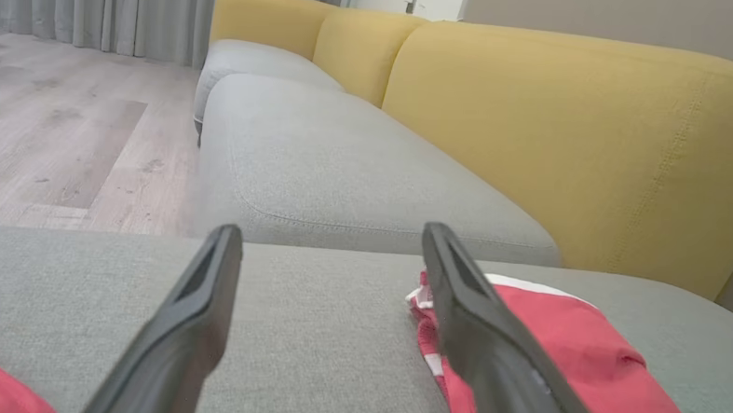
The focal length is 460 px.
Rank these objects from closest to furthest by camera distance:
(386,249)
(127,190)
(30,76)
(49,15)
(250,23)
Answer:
(386,249)
(127,190)
(30,76)
(250,23)
(49,15)

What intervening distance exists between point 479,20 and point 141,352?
6.216 ft

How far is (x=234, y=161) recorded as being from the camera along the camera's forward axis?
71.7cm

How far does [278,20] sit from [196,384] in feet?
9.161

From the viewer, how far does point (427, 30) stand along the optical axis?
1514 millimetres

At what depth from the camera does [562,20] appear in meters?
1.358

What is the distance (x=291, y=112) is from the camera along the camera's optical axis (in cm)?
98.3

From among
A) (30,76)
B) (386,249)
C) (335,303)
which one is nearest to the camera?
(335,303)

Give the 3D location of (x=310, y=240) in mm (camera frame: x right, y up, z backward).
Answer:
(-72, -43, -579)

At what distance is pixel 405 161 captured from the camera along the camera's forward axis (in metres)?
0.847

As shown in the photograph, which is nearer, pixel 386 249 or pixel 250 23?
pixel 386 249

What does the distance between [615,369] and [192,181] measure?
134.2 centimetres

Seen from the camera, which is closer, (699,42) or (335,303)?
(335,303)

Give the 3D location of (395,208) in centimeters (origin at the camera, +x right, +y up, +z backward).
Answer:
(4.1, -0.3, -66.3)

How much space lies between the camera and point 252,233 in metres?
0.574

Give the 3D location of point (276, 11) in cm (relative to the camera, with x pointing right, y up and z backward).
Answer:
(-52.1, 112.4, -257.2)

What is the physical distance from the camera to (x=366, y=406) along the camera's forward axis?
0.819 ft

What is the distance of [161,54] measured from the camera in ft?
10.604

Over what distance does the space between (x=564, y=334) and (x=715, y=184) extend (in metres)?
0.607

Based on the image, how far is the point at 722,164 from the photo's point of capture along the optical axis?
709 mm

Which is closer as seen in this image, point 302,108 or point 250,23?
point 302,108

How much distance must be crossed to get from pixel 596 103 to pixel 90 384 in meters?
0.843

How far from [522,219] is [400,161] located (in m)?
0.229
